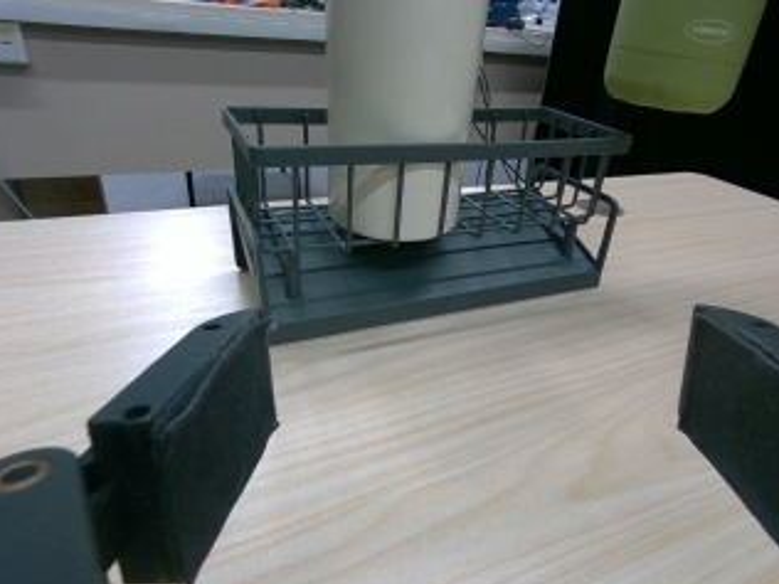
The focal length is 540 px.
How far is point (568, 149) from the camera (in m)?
0.309
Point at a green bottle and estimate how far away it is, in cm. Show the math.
Pixel: (681, 43)
Edge pixels: (610, 56), (745, 56)
Size in the image = 745 - 610 = 135 px
True size ≈ 6.6 cm
Depth = focal length · true size / size in the image = 540 · 6.6 / 135 = 26.4 cm
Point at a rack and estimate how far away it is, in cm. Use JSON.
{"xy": [343, 282], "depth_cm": 31.0}
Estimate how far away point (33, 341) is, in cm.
26.6
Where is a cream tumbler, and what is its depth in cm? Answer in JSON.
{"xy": [405, 43], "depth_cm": 24.6}
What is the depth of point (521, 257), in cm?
36.2
